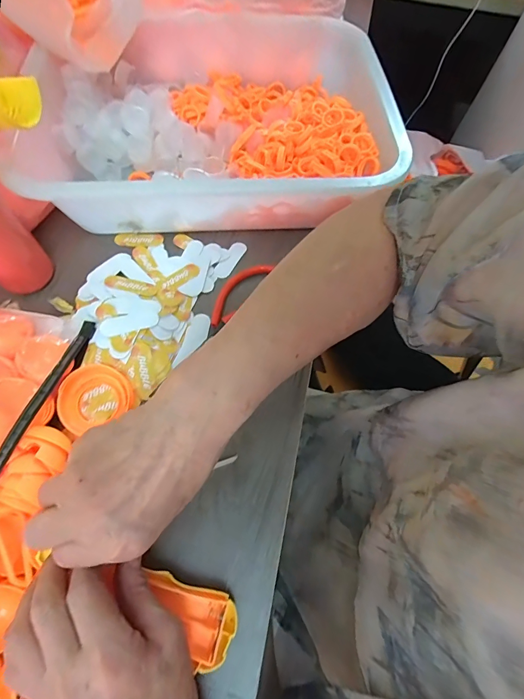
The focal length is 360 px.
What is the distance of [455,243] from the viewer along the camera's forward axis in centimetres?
19.7

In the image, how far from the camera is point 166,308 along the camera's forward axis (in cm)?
34.7

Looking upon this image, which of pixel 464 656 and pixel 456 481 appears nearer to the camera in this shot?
pixel 464 656

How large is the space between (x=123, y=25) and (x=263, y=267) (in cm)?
34.1

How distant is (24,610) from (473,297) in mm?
298

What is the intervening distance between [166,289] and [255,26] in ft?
1.184

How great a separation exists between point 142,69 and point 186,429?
48.5cm

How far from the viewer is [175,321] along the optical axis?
0.343 metres

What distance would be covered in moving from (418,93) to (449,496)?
1069mm

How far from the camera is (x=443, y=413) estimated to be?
0.739ft

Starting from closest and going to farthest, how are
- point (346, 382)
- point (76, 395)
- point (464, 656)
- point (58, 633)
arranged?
point (464, 656) < point (58, 633) < point (76, 395) < point (346, 382)

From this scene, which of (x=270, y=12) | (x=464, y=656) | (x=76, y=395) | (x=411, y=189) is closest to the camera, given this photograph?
(x=464, y=656)

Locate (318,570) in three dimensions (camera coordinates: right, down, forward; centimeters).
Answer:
(4.6, 18.0, 29.3)

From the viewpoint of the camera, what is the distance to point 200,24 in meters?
0.435

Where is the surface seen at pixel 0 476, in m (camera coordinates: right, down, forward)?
(-0.182, 0.088, 0.247)

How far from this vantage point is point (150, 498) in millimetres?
189

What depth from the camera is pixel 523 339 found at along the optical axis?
0.194 metres

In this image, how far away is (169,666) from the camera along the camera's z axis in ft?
0.626

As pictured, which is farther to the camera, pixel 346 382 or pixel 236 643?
pixel 346 382

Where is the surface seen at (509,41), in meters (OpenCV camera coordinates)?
(0.495, -0.617, 0.710)

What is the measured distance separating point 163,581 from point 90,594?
6.2 cm

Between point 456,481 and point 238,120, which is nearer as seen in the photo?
point 456,481

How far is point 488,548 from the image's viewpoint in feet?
0.540
